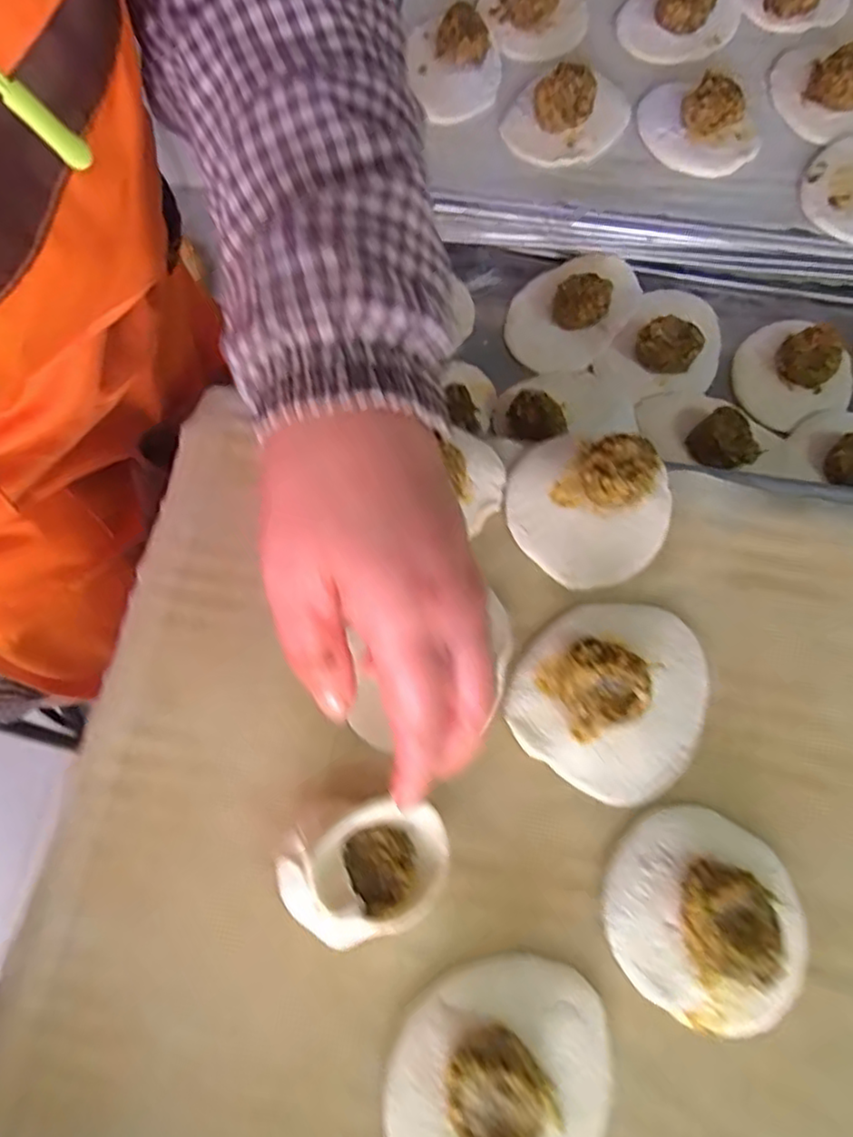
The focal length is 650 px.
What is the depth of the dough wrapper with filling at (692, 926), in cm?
28.5
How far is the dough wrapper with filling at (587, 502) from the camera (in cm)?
35.0
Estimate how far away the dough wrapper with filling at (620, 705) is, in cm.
31.7
